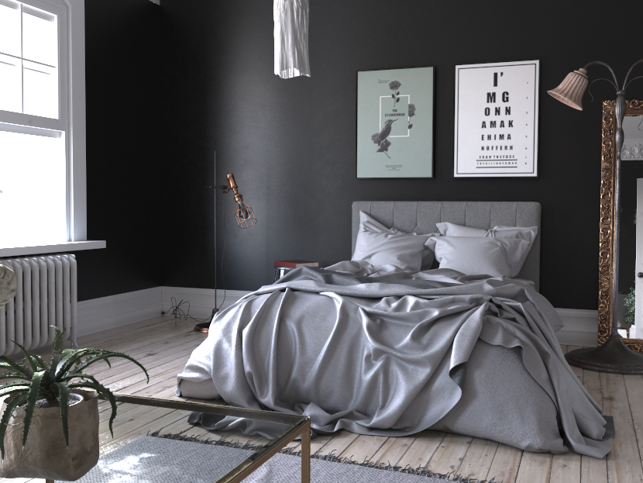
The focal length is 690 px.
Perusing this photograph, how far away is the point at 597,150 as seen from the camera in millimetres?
6088

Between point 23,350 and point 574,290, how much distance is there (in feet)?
17.8

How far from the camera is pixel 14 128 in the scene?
5.70 m

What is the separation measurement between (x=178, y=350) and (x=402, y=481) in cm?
321

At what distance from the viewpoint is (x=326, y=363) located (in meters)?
4.03

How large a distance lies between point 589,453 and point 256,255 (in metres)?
4.52

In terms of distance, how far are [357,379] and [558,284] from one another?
9.92 ft

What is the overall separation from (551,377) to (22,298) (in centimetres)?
396

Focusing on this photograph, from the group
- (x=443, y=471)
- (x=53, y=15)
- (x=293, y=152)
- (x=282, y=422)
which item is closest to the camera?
(x=282, y=422)

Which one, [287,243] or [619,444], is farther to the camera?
[287,243]

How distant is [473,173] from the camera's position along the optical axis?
644 cm

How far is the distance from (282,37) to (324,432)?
2.06m

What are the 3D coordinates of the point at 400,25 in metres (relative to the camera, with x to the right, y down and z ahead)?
(0.77, -2.11, 6.68)

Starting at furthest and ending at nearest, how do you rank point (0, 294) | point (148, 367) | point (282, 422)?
point (148, 367) → point (0, 294) → point (282, 422)

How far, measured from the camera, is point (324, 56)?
6.97 meters

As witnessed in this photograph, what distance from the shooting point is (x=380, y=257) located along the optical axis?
6.06 m

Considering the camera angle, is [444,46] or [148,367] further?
[444,46]

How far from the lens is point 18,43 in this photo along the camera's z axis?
18.6 ft

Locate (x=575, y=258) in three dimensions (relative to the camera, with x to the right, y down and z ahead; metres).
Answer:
(2.31, 0.15, 6.20)

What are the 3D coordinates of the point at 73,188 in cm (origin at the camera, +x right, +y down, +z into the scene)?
(-224, -48, 626)

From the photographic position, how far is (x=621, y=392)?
464cm

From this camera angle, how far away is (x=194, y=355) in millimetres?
4428

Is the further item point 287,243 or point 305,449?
point 287,243
